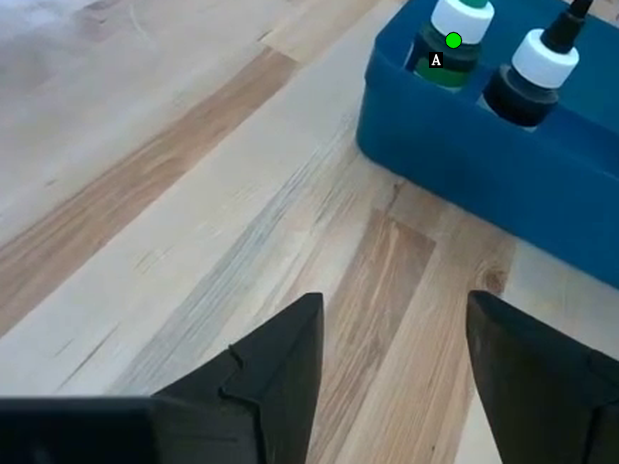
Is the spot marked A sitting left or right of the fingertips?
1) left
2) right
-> 2
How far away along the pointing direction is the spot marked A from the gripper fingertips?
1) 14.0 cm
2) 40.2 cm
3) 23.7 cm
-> 1
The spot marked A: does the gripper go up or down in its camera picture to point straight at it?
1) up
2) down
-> 1
